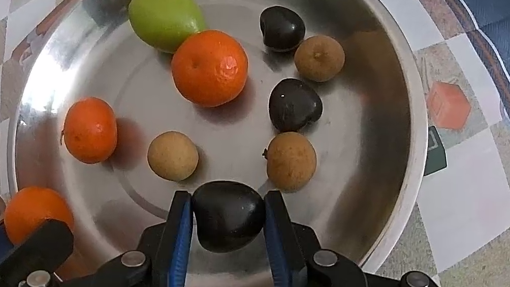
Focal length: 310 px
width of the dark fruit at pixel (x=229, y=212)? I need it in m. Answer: 0.026 metres
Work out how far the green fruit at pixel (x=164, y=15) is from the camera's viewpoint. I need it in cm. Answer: 16.8 centimetres
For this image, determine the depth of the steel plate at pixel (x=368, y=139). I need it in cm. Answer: 14.8 centimetres
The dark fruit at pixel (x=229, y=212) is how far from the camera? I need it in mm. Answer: 109 millimetres
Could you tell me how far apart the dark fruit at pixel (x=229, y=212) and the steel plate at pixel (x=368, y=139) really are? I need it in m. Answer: 0.085 metres
